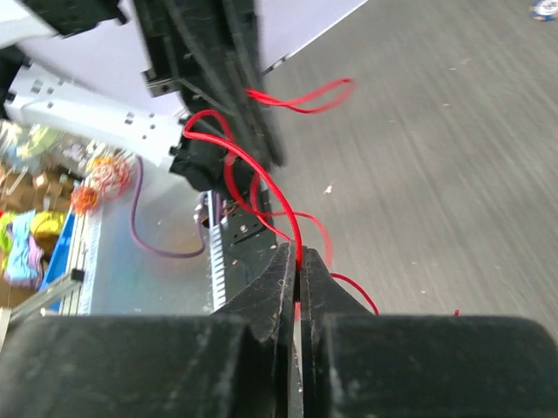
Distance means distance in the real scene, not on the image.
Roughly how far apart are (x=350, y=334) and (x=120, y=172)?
92.7 cm

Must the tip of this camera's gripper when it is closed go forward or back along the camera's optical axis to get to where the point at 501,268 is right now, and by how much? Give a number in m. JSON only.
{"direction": "forward", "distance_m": 0.208}

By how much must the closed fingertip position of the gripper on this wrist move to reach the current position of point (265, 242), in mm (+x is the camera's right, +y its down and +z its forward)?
(-27, 32, 411)

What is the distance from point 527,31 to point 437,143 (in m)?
0.173

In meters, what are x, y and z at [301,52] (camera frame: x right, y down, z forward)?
(0.042, -0.291, 0.698)

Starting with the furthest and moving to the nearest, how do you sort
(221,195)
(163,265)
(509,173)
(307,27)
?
(307,27), (163,265), (221,195), (509,173)

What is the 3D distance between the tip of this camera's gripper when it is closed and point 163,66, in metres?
0.164

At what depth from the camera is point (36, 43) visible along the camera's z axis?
67.8 centimetres

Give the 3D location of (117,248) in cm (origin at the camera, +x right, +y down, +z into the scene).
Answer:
(-33.8, 8.3, 81.5)

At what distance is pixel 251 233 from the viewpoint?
0.583 metres

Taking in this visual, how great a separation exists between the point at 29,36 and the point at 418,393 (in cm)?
42.1

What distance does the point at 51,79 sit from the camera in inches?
18.68

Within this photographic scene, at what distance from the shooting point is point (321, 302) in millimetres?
87

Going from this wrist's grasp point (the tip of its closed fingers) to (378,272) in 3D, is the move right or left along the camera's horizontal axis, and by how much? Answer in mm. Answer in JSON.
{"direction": "right", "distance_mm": 110}

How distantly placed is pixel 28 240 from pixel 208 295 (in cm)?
248.1

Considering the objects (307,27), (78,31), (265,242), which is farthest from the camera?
(307,27)

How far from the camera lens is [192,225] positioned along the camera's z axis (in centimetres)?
68.6

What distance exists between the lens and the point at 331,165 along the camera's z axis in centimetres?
54.5

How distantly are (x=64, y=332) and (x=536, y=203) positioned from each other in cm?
42.9

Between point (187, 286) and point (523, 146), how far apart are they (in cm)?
51.8

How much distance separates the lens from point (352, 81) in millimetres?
585

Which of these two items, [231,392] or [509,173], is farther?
[509,173]

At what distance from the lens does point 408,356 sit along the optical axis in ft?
0.103

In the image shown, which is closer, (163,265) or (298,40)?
(163,265)

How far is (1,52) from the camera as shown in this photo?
451 mm

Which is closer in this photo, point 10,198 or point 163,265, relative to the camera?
point 163,265

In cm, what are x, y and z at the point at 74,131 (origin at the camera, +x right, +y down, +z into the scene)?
(-25.9, -9.9, 49.6)
